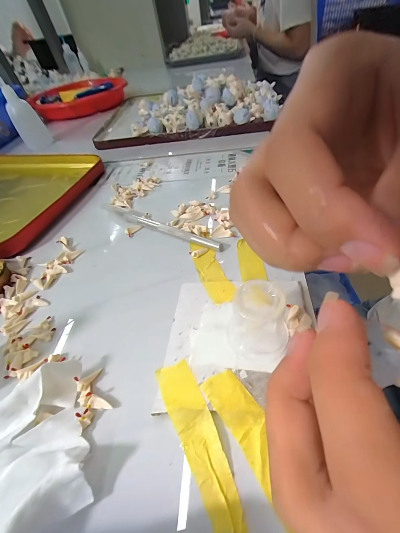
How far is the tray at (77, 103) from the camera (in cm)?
55.6
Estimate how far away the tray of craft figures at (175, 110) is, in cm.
40.6
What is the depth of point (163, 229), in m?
0.233
